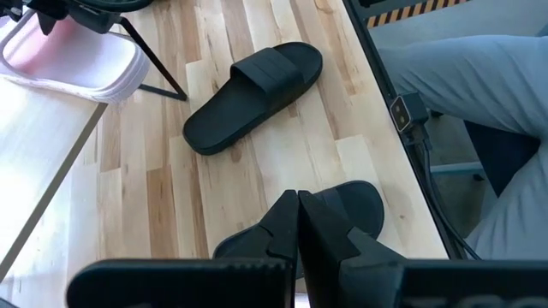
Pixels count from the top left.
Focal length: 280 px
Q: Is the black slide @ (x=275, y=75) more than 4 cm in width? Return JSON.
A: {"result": true}
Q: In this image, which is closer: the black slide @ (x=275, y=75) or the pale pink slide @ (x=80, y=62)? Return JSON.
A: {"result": "pale pink slide"}
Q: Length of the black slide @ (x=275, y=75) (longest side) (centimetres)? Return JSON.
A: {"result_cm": 26}
